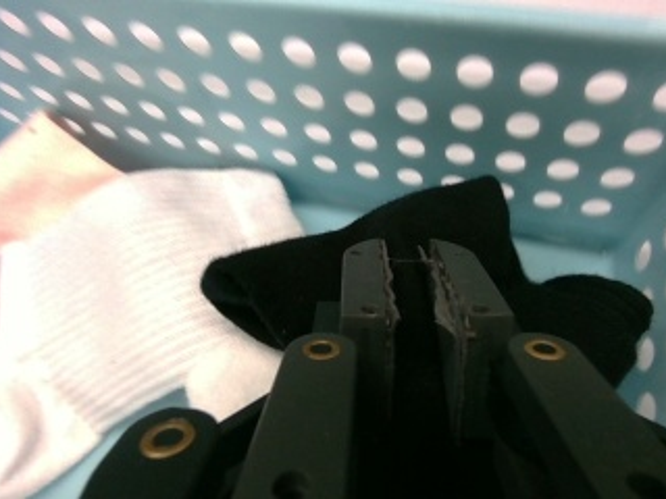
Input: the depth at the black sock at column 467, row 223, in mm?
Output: roughly 118 millimetres
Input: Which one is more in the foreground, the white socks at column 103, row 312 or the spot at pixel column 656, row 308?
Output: the spot at pixel column 656, row 308
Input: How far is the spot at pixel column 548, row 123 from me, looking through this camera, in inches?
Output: roughly 4.4 inches
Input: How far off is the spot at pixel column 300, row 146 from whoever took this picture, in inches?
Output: roughly 6.0 inches
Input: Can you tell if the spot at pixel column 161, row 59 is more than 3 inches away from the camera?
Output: yep
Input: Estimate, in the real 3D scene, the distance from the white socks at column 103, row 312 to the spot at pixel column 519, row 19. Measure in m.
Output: roughly 0.137 metres
